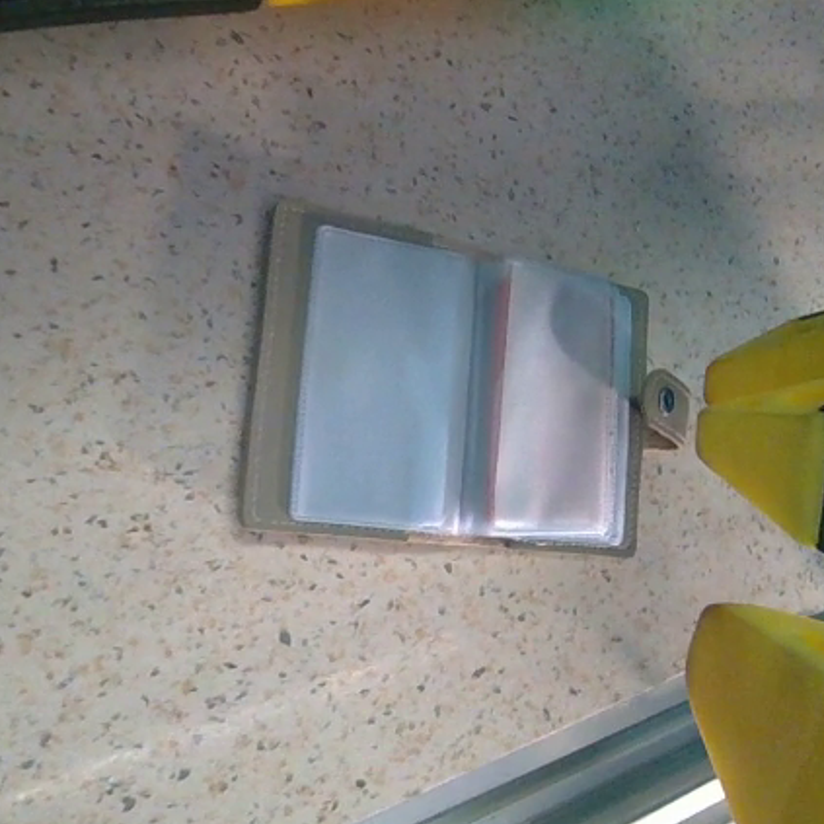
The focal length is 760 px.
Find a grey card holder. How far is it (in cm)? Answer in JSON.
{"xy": [445, 394], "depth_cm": 25.5}
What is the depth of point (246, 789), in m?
0.226
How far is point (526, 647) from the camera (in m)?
0.268
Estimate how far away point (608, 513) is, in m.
0.285
